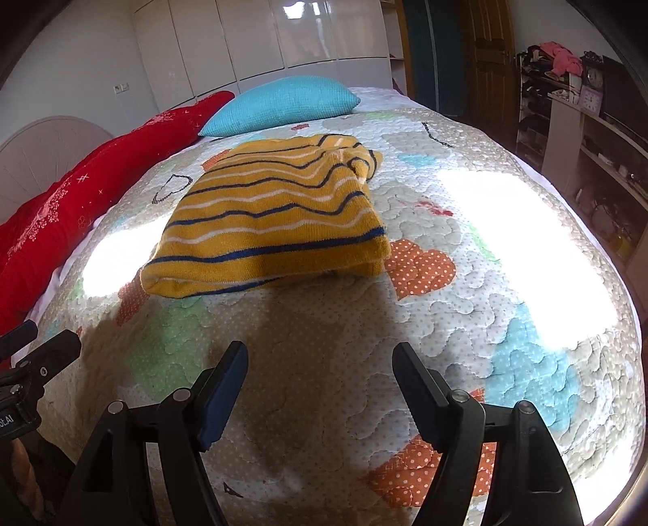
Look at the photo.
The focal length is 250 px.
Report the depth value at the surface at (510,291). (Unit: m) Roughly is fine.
0.14 m.

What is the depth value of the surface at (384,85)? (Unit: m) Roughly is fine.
1.55 m.

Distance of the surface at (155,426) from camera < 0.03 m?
No.

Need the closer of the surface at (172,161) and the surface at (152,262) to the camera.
The surface at (152,262).

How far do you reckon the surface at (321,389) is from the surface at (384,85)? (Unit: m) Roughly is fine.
2.25 m.

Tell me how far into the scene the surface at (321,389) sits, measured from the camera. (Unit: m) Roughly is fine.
0.13 m.

